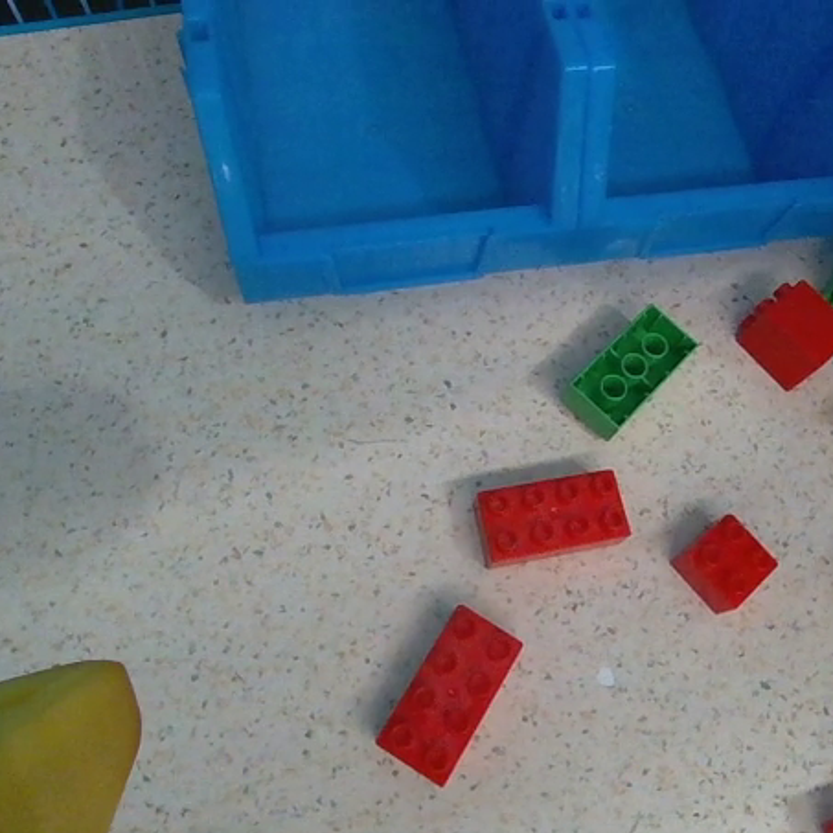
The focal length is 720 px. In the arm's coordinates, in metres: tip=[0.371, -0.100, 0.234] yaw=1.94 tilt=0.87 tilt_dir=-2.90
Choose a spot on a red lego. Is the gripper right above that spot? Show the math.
Red lego: pixel (427, 734)
Going straight down, the gripper lands at: (416, 720)
Error right in the picture ~ 0.005 m
Error up in the picture ~ -0.005 m
Picture right, in the arm's axes = (cos(yaw), sin(yaw)) = (cos(1.94), sin(1.94)) = (-0.361, 0.933)
Picture up, in the arm's axes = (-sin(yaw), cos(yaw)) = (-0.933, -0.361)
Move = error right * picture right + error up * picture up = 0.005 * (-0.361, 0.933) + (-0.005) * (-0.933, -0.361) = (0.003, 0.006) m
New position = tip + move = (0.371, -0.100) + (0.003, 0.006) = (0.374, -0.094) m
Distance to move = sqrt(0.003**2 + 0.006**2) = 0.007 m
Lined up (within 0.02 m)? 0.007 < 0.02, so yes
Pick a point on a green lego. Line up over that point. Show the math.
Green lego: pixel (648, 353)
Going straight down, the gripper lands at: (416, 720)
Error right in the picture ~ 0.105 m
Error up in the picture ~ 0.165 m
Picture right, in the arm's axes = (cos(yaw), sin(yaw)) = (cos(1.94), sin(1.94)) = (-0.361, 0.933)
Picture up, in the arm's axes = (-sin(yaw), cos(yaw)) = (-0.933, -0.361)
Move = error right * picture right + error up * picture up = 0.105 * (-0.361, 0.933) + 0.165 * (-0.933, -0.361) = (-0.192, 0.038) m
New position = tip + move = (0.371, -0.100) + (-0.192, 0.038) = (0.179, -0.062) m
Distance to move = sqrt((-0.192)**2 + 0.038**2) = 0.196 m
Already lined up (within 0.02 m)? 0.196 >= 0.02, so no
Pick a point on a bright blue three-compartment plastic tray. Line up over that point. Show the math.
Bright blue three-compartment plastic tray: pixel (398, 142)
Going straight down, the gripper lands at: (416, 720)
Error right in the picture ~ -0.021 m
Error up in the picture ~ 0.297 m
Picture right, in the arm's axes = (cos(yaw), sin(yaw)) = (cos(1.94), sin(1.94)) = (-0.361, 0.933)
Picture up, in the arm's axes = (-sin(yaw), cos(yaw)) = (-0.933, -0.361)
Move = error right * picture right + error up * picture up = -0.021 * (-0.361, 0.933) + 0.297 * (-0.933, -0.361) = (-0.270, -0.127) m
New position = tip + move = (0.371, -0.100) + (-0.270, -0.127) = (0.101, -0.227) m
Distance to move = sqrt((-0.270)**2 + (-0.127)**2) = 0.298 m
Already lined up (within 0.02 m)? 0.298 >= 0.02, so no
